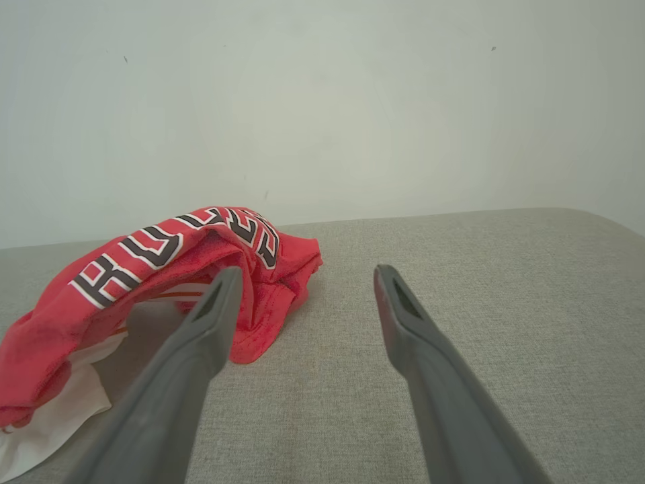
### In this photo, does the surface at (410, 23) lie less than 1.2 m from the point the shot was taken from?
Yes.

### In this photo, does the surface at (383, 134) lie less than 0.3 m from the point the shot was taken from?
No.

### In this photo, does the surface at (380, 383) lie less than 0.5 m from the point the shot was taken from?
Yes.

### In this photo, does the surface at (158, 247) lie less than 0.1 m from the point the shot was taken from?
No.

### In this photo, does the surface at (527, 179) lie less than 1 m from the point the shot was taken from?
Yes.

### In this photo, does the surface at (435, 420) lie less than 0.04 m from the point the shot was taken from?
No.

